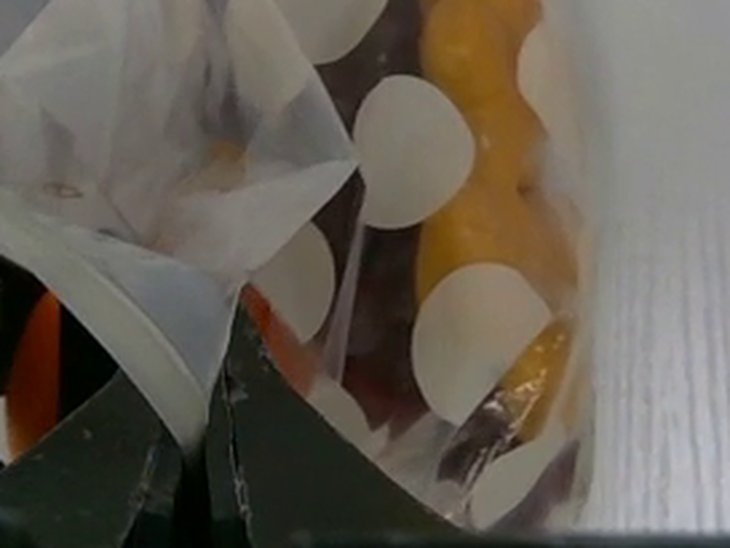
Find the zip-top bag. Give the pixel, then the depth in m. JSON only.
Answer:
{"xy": [445, 164], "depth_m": 0.232}

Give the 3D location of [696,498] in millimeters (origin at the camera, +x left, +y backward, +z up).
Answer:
(-83, -286, -56)

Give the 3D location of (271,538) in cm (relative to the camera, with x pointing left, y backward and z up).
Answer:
(0.7, -7.3, -1.8)

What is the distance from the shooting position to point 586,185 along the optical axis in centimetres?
28.3

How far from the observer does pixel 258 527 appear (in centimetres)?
7.5

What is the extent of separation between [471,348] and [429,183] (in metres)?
0.036

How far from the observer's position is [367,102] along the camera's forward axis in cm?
23.3

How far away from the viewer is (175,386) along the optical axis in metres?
0.107

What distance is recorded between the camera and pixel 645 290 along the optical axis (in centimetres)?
28.8

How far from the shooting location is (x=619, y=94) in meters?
0.291

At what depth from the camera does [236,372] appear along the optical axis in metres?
0.115

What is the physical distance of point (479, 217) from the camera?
0.760ft
